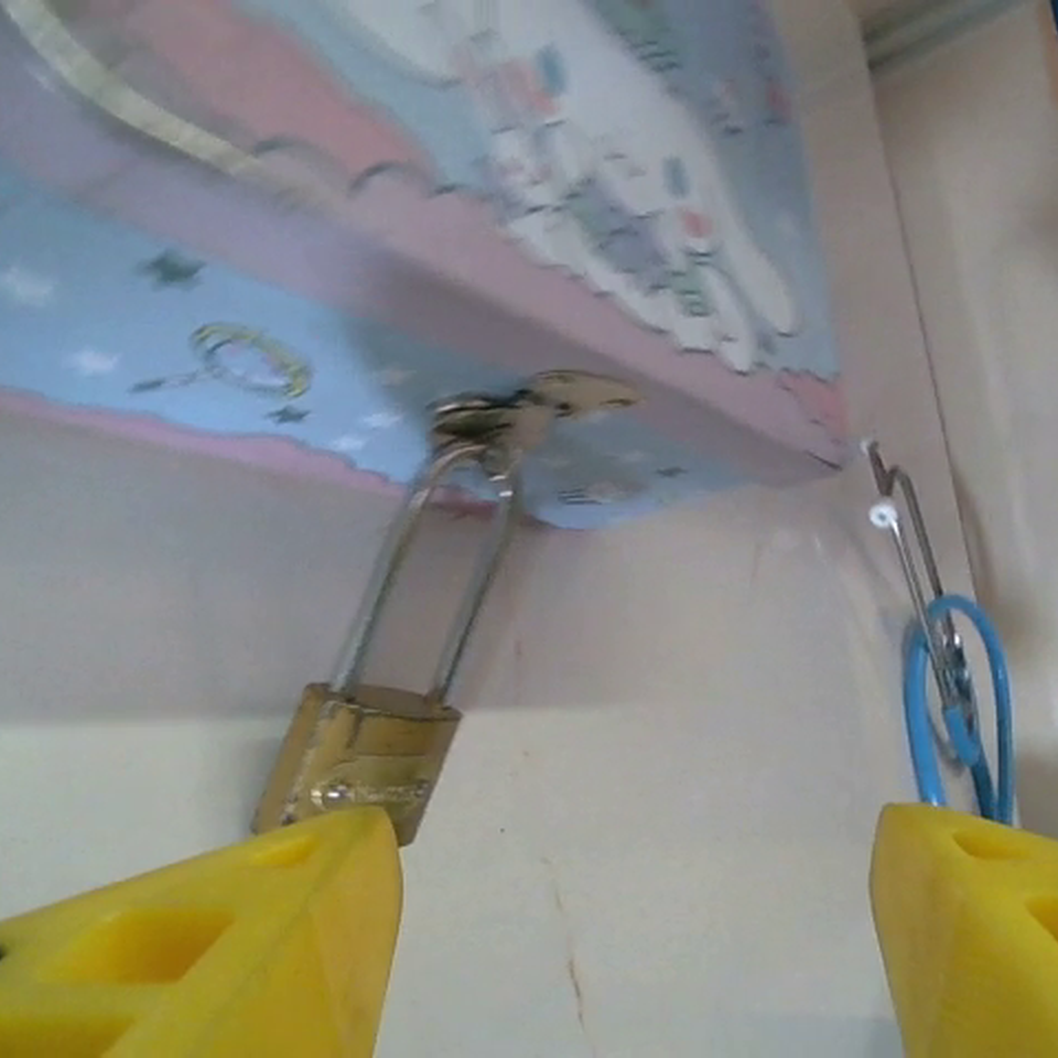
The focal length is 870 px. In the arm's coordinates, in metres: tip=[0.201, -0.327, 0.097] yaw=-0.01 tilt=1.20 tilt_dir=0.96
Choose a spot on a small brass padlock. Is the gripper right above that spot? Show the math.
Small brass padlock: pixel (362, 743)
Where the gripper would land: (214, 875)
Offset right in the image ≈ 0.010 m
Offset up in the image ≈ 0.019 m
Image right, in the arm's axes = (cos(yaw), sin(yaw)) = (cos(-0.01), sin(-0.01)) = (1.000, -0.010)
Image up, in the arm's axes = (-sin(yaw), cos(yaw)) = (0.010, 1.000)
Move = offset right × image right + offset up × image up = 0.010 × (1.000, -0.010) + 0.019 × (0.010, 1.000) = (0.010, 0.019) m
New position = tip + move = (0.201, -0.327) + (0.010, 0.019) = (0.211, -0.308) m
Distance to move = √(0.010² + 0.019²) = 0.021 m
Lined up (within 0.02 m)? 0.021 ≥ 0.02, so no
